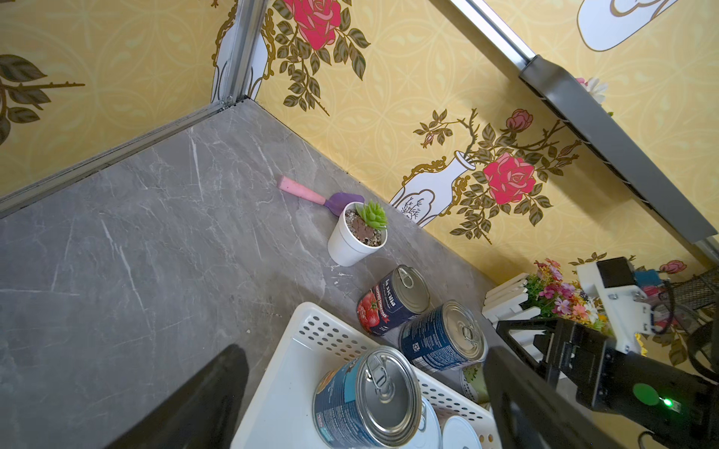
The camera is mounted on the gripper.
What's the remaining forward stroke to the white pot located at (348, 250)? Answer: 29.8 cm
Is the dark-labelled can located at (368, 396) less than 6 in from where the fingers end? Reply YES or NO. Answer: NO
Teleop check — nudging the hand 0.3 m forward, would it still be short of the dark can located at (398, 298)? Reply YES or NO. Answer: NO
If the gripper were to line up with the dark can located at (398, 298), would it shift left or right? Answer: right
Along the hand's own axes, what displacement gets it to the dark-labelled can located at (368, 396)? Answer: 0.7 cm to the right, 17.9 cm down, 8.8 cm forward
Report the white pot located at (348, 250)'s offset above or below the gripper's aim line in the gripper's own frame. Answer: 15.3 cm down
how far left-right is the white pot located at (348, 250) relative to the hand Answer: 2.2 cm to the left
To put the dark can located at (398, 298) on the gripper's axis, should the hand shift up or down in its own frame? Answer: down
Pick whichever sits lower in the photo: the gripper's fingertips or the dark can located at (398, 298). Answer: the gripper's fingertips
